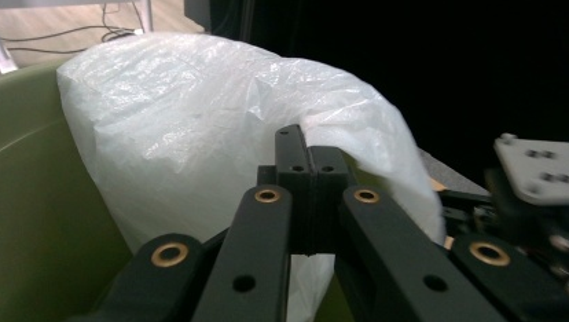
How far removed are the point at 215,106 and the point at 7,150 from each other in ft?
0.354

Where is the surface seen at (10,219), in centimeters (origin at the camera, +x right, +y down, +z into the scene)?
(-14.6, 3.1, 15.7)

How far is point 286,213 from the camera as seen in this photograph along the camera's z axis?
0.227 feet

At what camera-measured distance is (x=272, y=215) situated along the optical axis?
0.225 ft

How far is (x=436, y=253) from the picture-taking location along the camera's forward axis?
0.057 m

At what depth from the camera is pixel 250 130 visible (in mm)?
136

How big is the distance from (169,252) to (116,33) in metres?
2.240

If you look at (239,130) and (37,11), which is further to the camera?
(37,11)

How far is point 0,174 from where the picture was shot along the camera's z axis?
5.79 inches

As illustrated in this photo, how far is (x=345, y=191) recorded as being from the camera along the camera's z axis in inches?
3.10

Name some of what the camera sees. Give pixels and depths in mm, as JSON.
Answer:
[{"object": "bag", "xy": [199, 132], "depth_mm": 140}]

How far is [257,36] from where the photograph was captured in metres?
1.532

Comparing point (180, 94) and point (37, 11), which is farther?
point (37, 11)

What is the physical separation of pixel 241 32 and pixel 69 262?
1532mm

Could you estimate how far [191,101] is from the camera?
152 mm

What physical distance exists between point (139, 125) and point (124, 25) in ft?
7.345

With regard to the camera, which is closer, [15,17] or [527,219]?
[527,219]

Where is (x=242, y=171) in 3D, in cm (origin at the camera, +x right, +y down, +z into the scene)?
(-1.9, 0.5, 13.4)
